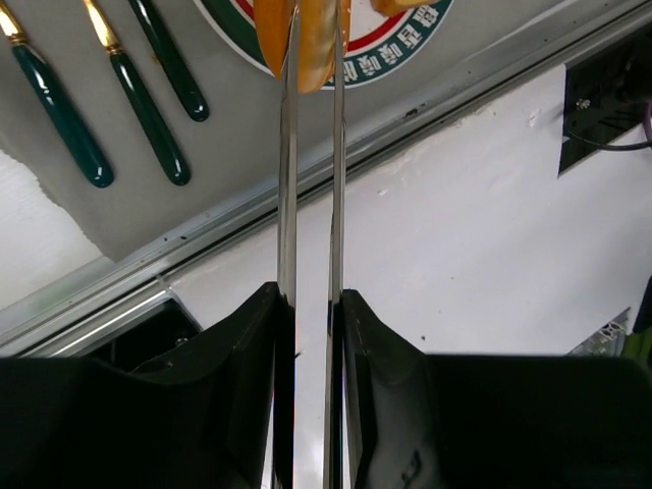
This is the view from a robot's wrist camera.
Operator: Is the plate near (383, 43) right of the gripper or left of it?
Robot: Right, as far as I can tell.
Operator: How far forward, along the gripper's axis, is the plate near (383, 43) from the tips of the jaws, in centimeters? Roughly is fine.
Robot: 20 cm forward.
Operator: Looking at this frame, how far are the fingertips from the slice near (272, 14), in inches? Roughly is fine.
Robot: About 5 in from the slice near (272, 14).
